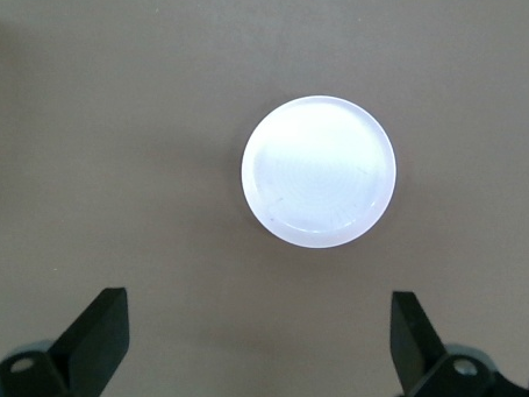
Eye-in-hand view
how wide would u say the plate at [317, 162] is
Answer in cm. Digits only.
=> 18
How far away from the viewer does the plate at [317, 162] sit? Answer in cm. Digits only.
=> 54
